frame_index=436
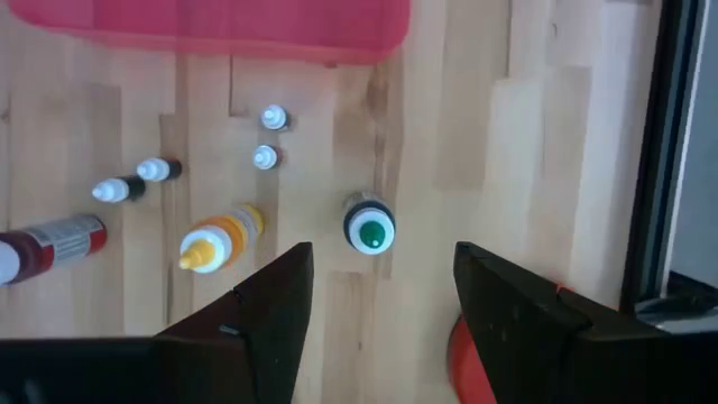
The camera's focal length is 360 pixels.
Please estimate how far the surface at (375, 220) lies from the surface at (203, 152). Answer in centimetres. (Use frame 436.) 17.2
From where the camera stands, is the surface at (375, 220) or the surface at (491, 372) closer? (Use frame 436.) surface at (491, 372)
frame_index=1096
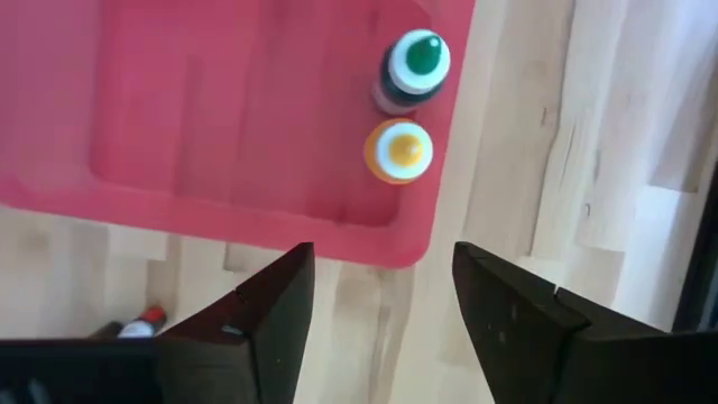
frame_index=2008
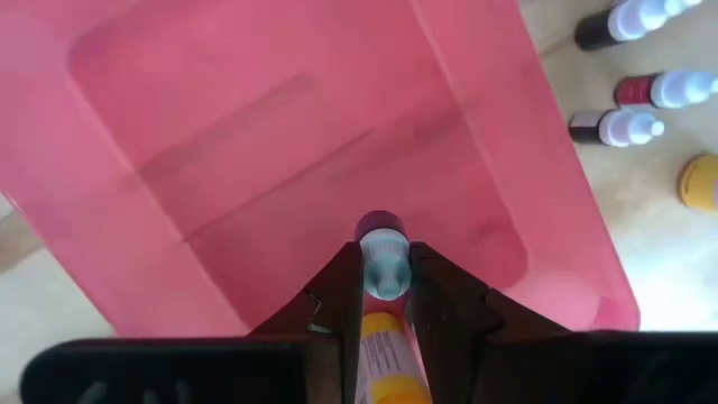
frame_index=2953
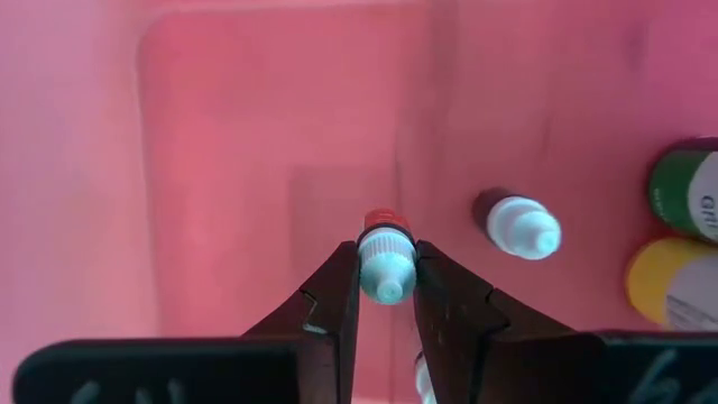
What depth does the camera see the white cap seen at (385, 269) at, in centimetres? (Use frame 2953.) 9.1
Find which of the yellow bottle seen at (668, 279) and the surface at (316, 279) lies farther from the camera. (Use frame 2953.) yellow bottle seen at (668, 279)
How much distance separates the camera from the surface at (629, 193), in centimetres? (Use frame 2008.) 22.1
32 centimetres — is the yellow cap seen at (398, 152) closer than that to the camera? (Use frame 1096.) Yes
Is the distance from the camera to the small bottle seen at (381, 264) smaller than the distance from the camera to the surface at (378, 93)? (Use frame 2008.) Yes
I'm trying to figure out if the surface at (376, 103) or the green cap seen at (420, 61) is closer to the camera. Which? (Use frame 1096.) green cap seen at (420, 61)
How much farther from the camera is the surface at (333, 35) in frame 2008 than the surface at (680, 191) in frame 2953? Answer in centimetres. 6.9
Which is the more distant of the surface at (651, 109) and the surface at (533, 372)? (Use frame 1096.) surface at (651, 109)
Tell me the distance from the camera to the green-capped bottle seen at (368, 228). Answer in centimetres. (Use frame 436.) 21.7
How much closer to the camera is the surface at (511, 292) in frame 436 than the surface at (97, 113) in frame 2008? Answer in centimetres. 10.5
